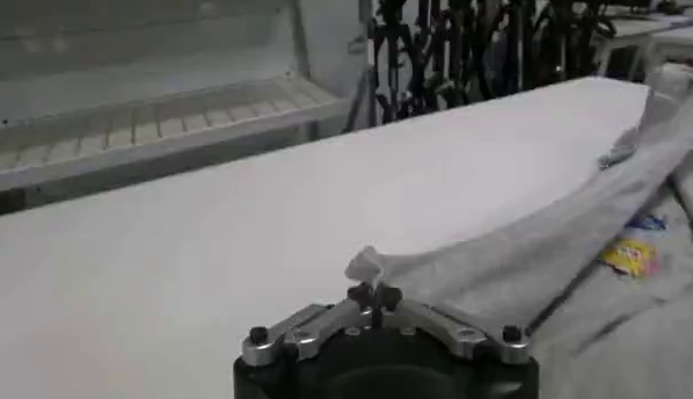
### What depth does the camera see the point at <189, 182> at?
Approximately 21 in.

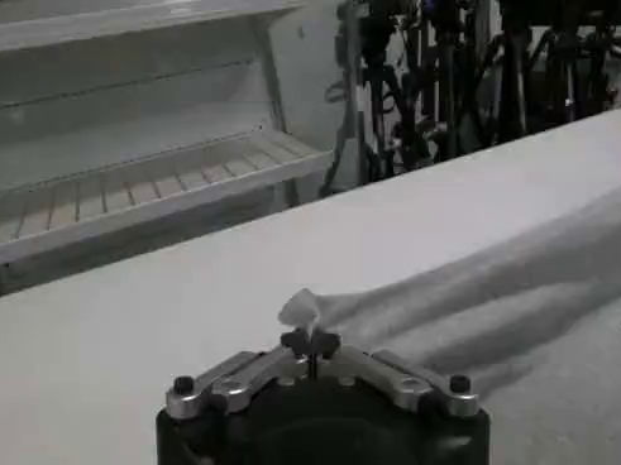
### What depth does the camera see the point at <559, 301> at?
Approximately 14 in.

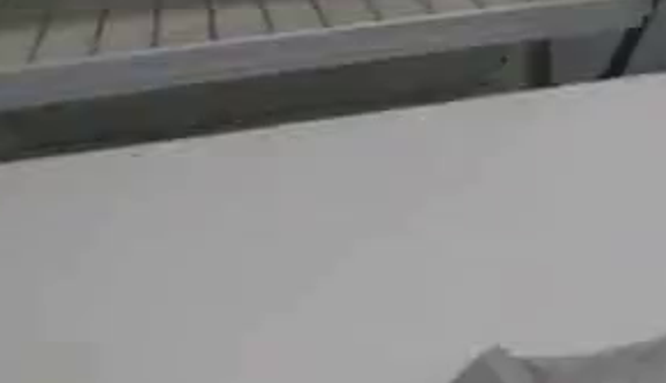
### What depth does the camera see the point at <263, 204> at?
Approximately 15 in.

